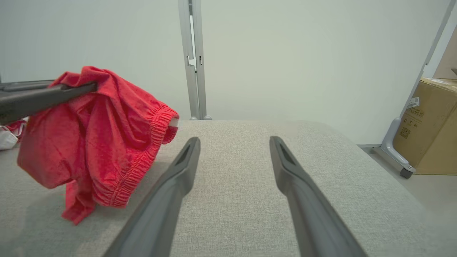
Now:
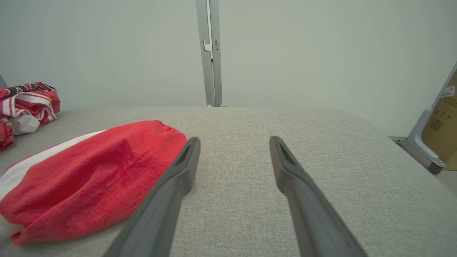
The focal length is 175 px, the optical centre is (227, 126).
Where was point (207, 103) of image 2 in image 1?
[191, 115]
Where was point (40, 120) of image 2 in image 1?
[18, 135]
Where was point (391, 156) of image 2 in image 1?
[359, 165]
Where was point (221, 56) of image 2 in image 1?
[204, 69]
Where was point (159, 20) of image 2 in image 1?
[144, 35]
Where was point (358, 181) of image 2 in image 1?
[330, 189]
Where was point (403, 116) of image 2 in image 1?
[375, 125]
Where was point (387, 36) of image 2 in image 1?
[356, 54]
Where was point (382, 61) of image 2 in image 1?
[353, 76]
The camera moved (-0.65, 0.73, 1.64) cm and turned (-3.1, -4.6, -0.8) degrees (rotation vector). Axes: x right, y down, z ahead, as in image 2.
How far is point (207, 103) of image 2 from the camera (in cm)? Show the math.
Match in image 1: (191, 115)
Lens distortion: small
Corrected for the turn = (191, 115) rotated by (3.1, 4.6, 0.8) degrees = (206, 105)
Disparity in y = 105 - 103 = 2 px, too small to triangulate
Depth by eye ≈ 70.3 cm
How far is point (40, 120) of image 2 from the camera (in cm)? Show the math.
Match in image 1: (18, 135)
Lens distortion: too large to triangulate
Depth by eye ≈ 34.5 cm
